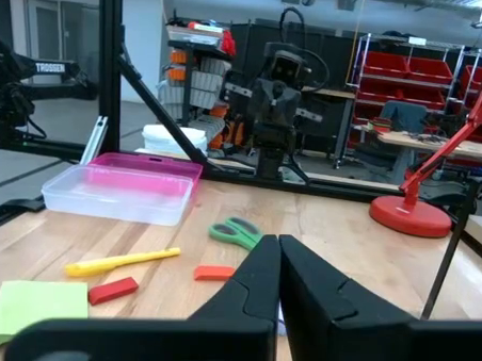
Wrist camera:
To set a sponge in the same half of the image as the red block seen at (105, 293), should the robot put it in the left or right half? Return JSON. -> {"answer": "left"}
Sweeping a vertical line from the image's left edge toward its right, would it reach the green-handled scissors before the red block seen at (105, 293)? Return JSON. -> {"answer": "no"}
Is it true that the red block seen at (105, 293) is closer to the camera than the green-handled scissors? Return JSON. -> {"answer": "yes"}
If the lens is focused on the red block seen at (105, 293), should I tell the photographer to turn the focus nearer or farther to sharpen the green-handled scissors? Return JSON. -> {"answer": "farther"}
